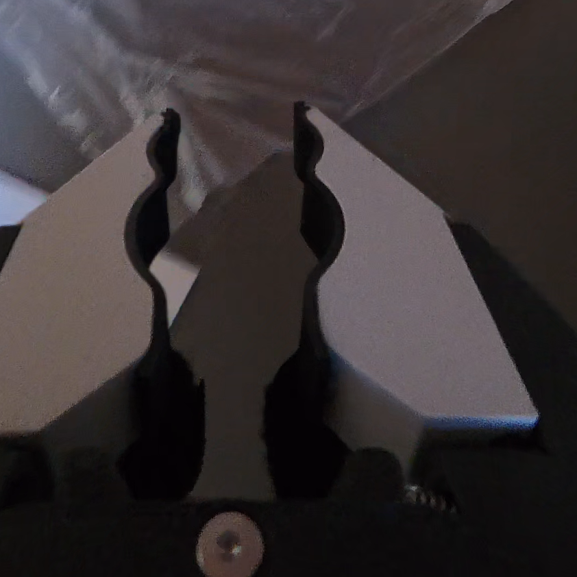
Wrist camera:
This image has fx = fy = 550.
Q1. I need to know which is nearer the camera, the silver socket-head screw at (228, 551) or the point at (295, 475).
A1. silver socket-head screw at (228, 551)

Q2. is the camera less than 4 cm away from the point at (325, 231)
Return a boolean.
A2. false

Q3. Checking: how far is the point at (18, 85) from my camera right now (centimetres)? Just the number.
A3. 20.5

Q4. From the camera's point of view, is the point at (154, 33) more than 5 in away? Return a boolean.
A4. true

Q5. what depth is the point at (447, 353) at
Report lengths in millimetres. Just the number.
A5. 78

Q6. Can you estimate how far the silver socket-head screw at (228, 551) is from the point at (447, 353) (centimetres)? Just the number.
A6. 3.7

